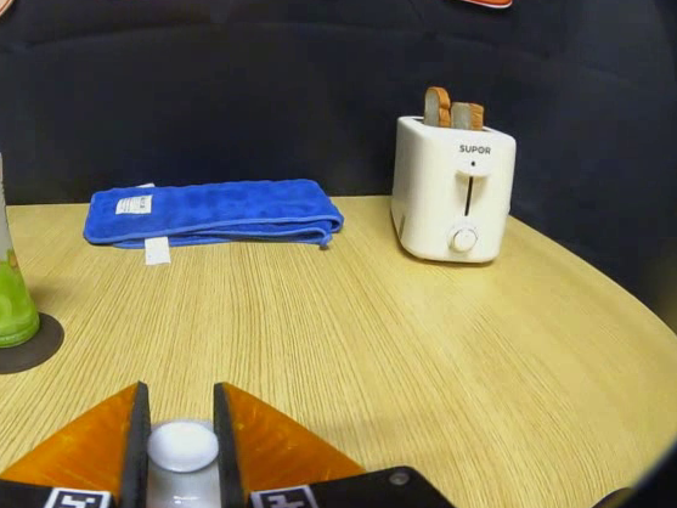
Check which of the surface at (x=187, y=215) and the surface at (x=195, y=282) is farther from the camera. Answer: The surface at (x=187, y=215).
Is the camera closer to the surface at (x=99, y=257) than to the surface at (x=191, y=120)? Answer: Yes.
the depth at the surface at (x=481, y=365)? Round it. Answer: 29 centimeters.
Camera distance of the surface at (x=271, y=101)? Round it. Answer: 58 centimeters.
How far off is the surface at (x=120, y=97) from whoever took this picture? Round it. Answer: 51 centimeters.
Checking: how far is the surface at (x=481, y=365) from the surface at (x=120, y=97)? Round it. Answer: 64 centimeters.
